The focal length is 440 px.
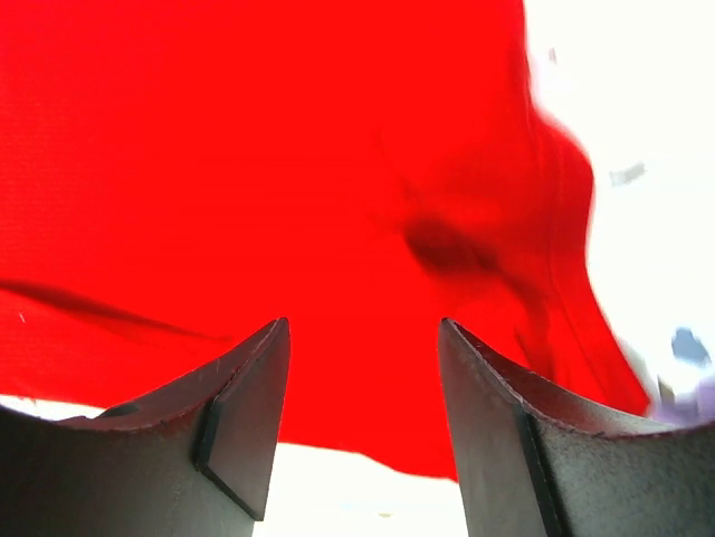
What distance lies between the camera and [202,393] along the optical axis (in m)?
0.083

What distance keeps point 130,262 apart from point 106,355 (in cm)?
10.0

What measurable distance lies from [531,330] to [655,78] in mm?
110

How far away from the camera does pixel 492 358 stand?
104mm

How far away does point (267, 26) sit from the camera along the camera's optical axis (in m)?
0.190

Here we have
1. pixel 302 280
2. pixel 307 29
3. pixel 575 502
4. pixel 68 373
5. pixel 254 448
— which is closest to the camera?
pixel 575 502

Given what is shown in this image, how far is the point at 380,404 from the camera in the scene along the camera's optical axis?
25.1cm

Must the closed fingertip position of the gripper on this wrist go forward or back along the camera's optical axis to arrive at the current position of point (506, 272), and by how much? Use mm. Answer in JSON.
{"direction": "forward", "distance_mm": 48}

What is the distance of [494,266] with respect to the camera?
0.198m

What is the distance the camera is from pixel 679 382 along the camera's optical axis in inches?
7.39

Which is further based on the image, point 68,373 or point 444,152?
point 68,373

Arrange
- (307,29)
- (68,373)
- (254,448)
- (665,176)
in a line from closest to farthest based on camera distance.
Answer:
(254,448) → (665,176) → (307,29) → (68,373)

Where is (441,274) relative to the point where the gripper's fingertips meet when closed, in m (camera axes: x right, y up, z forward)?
(0.037, 0.018, 0.060)

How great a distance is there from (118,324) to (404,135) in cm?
25.1

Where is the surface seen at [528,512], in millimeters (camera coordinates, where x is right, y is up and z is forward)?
(26, -38, 69)

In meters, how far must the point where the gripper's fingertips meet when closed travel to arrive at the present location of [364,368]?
0.103

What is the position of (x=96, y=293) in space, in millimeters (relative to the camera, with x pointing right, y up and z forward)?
(-192, -13, 309)

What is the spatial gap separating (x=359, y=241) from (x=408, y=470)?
14.6cm

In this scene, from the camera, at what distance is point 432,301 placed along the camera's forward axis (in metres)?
0.216

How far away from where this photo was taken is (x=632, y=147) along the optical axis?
16.1 cm

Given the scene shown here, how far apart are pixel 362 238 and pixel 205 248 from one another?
10.0 centimetres

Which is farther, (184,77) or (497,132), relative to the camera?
(184,77)

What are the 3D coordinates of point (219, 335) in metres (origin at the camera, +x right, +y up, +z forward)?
(-0.093, -0.038, 0.279)

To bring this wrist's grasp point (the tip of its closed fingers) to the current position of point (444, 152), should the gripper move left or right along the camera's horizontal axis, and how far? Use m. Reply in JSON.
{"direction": "right", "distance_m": 0.034}

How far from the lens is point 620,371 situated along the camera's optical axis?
0.194 metres

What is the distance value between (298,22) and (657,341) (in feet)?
0.665

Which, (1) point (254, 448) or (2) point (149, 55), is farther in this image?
(2) point (149, 55)
